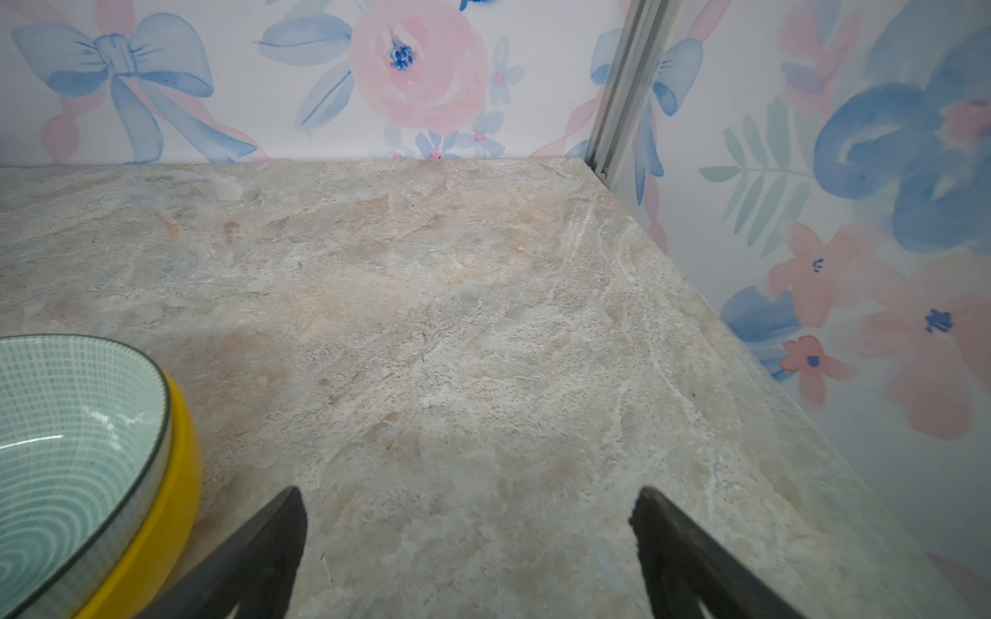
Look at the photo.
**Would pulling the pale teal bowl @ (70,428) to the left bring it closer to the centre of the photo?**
No.

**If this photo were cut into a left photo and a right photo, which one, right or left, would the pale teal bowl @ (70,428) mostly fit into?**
Left.

